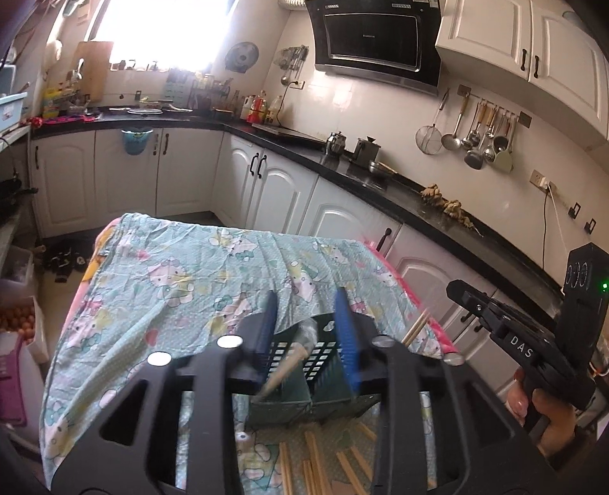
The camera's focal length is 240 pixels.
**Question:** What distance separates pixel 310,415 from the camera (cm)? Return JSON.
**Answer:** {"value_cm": 24.0}

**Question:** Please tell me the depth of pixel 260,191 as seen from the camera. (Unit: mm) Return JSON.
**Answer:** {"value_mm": 1201}

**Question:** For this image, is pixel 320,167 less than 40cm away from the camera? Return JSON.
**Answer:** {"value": false}

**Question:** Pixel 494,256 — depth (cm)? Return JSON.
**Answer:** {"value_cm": 65.7}

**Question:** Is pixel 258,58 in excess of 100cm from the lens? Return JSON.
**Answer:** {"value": true}

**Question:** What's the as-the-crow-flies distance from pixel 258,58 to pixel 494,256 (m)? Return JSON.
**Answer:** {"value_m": 2.193}

